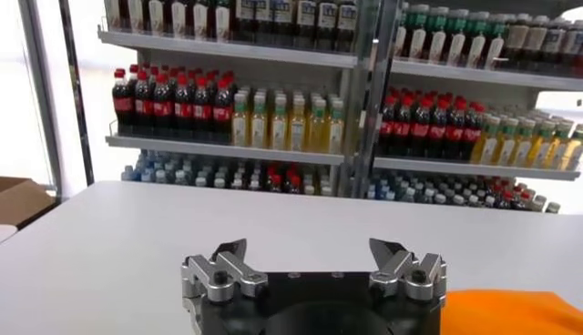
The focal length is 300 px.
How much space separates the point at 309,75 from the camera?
1391 mm

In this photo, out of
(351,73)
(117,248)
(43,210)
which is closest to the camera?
(117,248)

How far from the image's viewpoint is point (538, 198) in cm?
129.9

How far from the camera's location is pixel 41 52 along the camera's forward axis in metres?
1.591

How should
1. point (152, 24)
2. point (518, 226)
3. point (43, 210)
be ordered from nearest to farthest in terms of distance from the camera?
point (518, 226) < point (152, 24) < point (43, 210)

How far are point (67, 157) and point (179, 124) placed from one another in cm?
118.8

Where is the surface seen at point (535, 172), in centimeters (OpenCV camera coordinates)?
(98.1, 0.1, 119.8)

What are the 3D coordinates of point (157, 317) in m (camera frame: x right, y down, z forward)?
(-0.146, 0.157, 0.324)

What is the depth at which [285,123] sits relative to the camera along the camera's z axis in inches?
44.19

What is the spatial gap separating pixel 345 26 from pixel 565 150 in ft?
3.325

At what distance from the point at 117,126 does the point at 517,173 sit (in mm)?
1574

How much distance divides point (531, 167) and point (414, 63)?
2.210 feet

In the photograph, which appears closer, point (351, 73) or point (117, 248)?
point (117, 248)

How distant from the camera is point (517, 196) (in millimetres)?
1283

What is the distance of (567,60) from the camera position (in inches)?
44.15

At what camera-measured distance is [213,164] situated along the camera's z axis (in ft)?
4.423

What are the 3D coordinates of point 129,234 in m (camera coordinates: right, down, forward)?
(-0.246, 0.094, 0.454)

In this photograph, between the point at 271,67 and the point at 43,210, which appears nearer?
the point at 271,67

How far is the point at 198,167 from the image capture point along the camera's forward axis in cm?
129.9

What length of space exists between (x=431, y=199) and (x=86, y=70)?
1857 millimetres

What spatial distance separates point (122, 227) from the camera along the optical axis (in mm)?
469

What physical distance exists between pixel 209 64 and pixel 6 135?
1.403 meters
